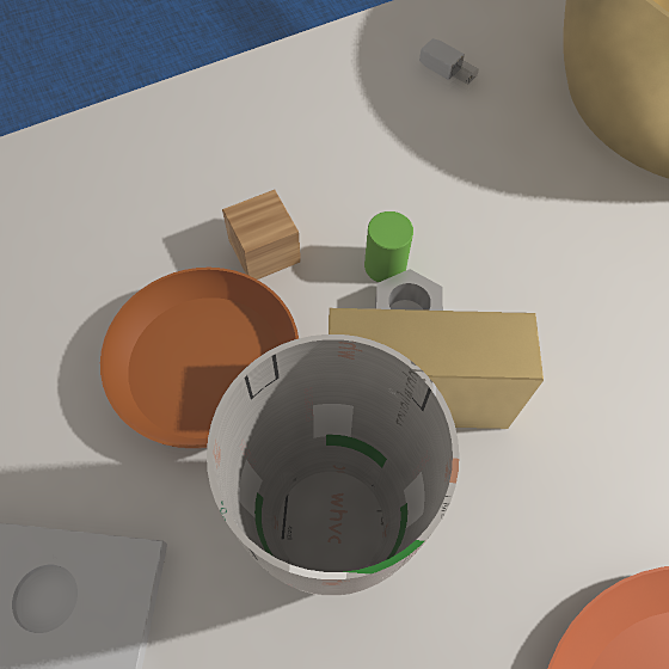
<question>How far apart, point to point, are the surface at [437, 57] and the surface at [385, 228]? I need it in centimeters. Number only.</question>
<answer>17.6</answer>
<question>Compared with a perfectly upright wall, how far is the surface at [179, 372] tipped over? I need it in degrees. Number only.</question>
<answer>90</answer>
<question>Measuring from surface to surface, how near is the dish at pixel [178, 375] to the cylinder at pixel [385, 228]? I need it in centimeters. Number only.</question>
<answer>6.0</answer>
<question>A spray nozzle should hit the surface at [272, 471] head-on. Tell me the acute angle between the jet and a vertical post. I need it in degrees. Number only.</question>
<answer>79</answer>
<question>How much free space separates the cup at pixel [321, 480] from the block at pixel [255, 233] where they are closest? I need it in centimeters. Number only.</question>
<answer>11.7</answer>
